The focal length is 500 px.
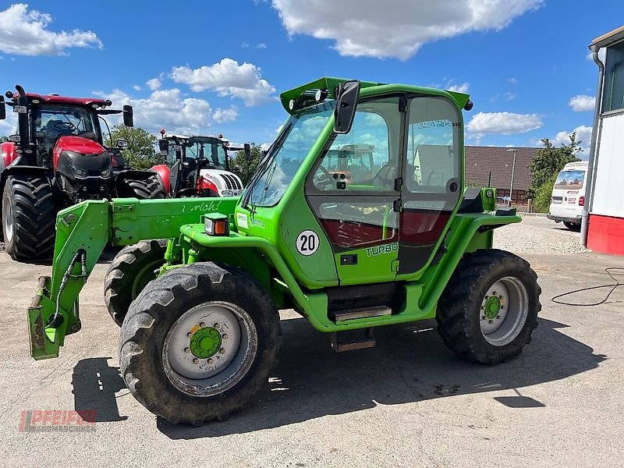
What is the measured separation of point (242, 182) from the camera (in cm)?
1347

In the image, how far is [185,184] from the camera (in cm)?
1234

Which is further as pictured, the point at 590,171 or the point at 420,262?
the point at 590,171

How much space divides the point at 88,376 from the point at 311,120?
9.46 ft

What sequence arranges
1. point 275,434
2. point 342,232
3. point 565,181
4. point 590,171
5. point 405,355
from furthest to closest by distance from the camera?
point 565,181 > point 590,171 > point 405,355 > point 342,232 > point 275,434

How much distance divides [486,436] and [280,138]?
2.88 meters

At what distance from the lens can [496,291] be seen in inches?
194

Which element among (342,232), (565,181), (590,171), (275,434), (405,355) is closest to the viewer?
(275,434)

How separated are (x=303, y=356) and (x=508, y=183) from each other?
48738 mm

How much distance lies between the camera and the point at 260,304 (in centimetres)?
373

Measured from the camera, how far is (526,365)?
4781 millimetres

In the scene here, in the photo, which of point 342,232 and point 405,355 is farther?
point 405,355

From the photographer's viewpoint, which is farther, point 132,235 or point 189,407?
point 132,235

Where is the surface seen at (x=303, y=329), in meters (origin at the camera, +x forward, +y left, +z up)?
(5.71, 0.09, -1.08)

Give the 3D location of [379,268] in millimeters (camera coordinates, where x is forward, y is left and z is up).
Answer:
(4270, -572, -294)

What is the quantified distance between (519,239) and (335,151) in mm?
11198

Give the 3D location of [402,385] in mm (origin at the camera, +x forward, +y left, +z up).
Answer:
(4285, -773, -1291)

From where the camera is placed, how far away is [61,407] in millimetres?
3742

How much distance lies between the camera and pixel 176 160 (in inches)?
492

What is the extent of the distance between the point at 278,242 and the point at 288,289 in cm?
40

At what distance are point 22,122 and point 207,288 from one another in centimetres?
849

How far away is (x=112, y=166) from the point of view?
36.3 feet

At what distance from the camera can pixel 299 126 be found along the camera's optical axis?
432cm
